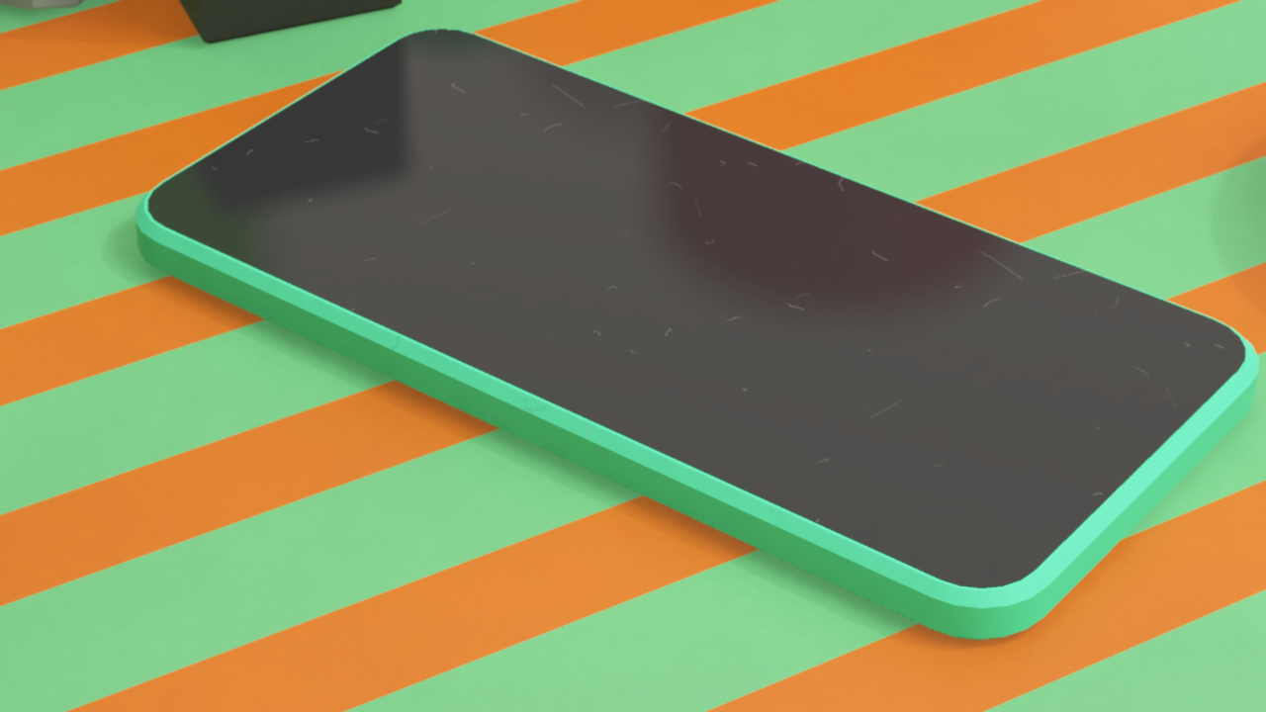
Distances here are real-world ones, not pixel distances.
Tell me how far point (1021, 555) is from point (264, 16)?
183mm

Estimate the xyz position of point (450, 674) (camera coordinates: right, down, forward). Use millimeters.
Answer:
(-23, 40, 381)

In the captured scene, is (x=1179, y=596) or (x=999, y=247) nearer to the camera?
(x=1179, y=596)

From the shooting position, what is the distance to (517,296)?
43.4 centimetres

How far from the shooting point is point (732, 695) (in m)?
0.378

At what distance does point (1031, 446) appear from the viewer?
0.406 metres

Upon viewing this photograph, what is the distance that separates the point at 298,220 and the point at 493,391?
0.051 metres

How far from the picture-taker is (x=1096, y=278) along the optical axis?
43.8cm

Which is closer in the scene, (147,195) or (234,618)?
(234,618)

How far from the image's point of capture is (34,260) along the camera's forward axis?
457 mm

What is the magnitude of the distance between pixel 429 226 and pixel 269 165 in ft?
0.099

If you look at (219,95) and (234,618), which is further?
(219,95)

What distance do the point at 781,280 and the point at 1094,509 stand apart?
65 millimetres

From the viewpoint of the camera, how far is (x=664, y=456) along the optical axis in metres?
0.404

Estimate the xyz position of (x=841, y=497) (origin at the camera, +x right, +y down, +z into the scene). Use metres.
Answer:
(0.027, 0.018, 0.397)

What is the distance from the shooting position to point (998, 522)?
0.393 m

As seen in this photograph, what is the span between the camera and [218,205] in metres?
0.454
